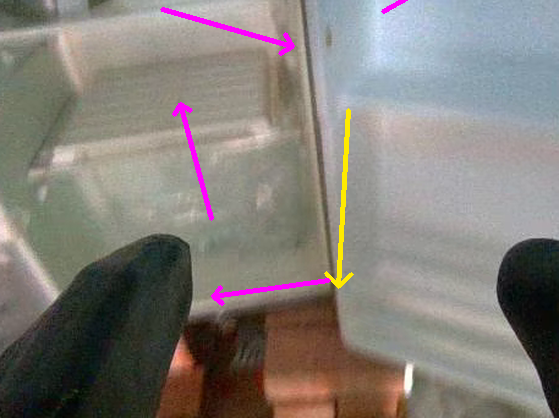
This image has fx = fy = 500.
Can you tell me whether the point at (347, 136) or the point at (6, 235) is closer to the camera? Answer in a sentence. The point at (347, 136) is closer.
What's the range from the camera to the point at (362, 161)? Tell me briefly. 448 millimeters from the camera.
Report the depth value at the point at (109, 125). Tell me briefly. About 702 millimeters from the camera.
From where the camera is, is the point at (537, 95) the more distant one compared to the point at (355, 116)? no
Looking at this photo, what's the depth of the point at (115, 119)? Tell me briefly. Roughly 713 millimeters.
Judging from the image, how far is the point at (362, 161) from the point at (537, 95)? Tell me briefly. roughly 152 millimeters
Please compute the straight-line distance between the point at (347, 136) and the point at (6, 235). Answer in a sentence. I get 447 millimeters.
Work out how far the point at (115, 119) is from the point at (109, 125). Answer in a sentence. I get 16 millimeters.
